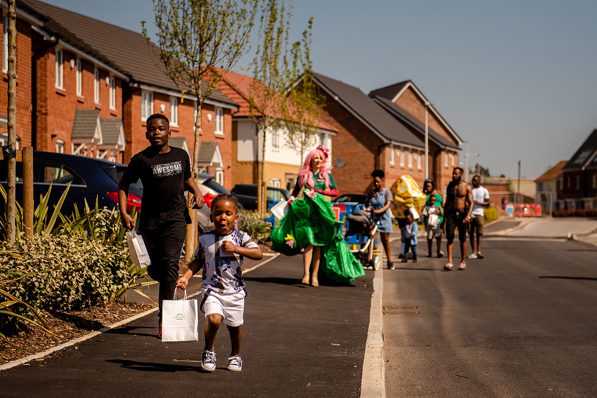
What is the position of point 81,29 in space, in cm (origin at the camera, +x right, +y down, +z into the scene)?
(-982, -768, 3400)

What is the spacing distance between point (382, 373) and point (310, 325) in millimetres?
2284

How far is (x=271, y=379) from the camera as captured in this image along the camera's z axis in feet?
17.0

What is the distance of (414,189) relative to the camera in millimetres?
16797

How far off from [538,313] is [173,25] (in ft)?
25.4

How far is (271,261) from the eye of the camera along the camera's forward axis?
14.9m

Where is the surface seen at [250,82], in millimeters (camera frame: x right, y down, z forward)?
(-3232, -7936, 51031)

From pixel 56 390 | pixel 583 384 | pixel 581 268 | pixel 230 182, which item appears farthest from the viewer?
pixel 230 182

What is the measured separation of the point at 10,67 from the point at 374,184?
8.36 meters

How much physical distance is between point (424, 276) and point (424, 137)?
172 ft

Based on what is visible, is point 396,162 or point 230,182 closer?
point 230,182

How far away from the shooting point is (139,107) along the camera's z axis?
3356 centimetres

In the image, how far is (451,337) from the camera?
7.71m

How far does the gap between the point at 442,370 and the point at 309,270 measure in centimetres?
517

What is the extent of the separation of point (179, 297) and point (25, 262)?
2.66m

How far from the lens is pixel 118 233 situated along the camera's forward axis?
8000 mm

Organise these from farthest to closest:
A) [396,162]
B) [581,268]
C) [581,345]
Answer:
[396,162], [581,268], [581,345]

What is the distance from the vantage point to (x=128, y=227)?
619 centimetres

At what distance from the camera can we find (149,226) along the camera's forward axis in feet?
21.4

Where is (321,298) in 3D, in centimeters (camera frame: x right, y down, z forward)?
(30, 130, 976)

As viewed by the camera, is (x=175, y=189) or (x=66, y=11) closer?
(x=175, y=189)

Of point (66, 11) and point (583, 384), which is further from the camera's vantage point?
point (66, 11)

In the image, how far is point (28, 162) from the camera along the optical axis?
6.95 meters
